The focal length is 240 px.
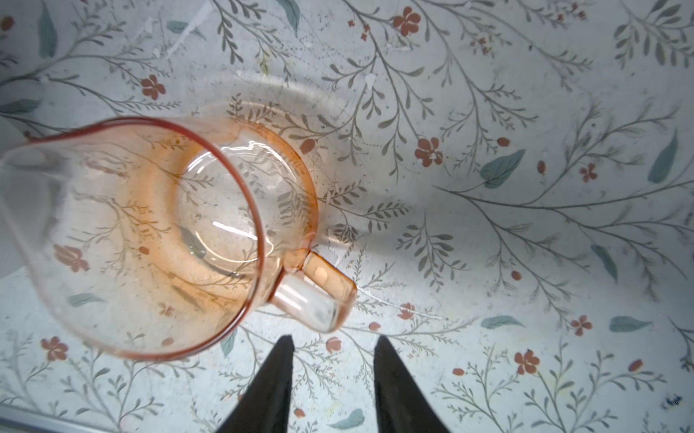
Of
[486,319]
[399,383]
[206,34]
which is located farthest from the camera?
[486,319]

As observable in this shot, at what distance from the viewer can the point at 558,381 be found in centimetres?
18.2

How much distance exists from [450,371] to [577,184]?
15.2cm

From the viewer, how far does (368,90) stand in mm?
155

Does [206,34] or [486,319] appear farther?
[486,319]

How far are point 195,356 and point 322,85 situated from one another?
0.197 m

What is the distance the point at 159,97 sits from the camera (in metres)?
0.154

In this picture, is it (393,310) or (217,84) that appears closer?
(217,84)

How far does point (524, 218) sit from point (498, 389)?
12.2 centimetres

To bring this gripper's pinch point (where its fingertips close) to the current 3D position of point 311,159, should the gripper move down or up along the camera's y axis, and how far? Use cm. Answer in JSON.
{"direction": "up", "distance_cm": 8.2}

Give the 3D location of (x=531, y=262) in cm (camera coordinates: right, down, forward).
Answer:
(13.8, 3.4, 17.1)

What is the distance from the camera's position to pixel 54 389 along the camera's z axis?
0.580ft

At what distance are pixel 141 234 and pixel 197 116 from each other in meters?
0.084

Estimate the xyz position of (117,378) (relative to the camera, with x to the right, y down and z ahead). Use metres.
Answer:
(-0.158, 0.114, 0.176)

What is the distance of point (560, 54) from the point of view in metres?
0.154

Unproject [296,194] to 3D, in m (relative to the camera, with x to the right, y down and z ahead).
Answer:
(-0.026, -0.011, 0.162)

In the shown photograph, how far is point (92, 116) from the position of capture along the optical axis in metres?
0.154

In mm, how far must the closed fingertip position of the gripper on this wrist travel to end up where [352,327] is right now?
86

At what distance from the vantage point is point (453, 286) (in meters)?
0.172

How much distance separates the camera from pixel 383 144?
0.159 meters

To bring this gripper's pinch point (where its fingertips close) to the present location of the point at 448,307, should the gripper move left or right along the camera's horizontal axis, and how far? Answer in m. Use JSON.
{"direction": "right", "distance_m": 0.082}

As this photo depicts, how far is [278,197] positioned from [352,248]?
2.34 inches

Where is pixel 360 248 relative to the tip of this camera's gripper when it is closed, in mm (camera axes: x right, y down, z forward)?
(18, -27, 73)

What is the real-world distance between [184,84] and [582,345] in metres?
0.324

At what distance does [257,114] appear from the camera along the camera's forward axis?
0.156 m

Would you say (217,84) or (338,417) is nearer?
(217,84)

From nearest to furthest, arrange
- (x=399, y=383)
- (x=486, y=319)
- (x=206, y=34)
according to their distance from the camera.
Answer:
1. (x=399, y=383)
2. (x=206, y=34)
3. (x=486, y=319)
